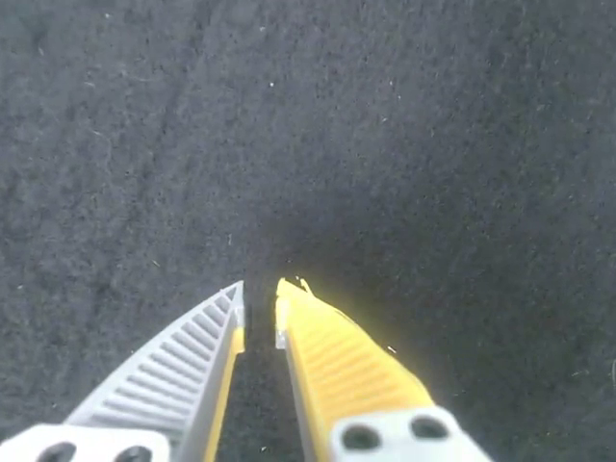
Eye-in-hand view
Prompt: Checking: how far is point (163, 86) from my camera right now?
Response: 13.2 cm

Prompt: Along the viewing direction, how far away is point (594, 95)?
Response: 14.6 cm

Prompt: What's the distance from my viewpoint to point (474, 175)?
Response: 14.8 cm

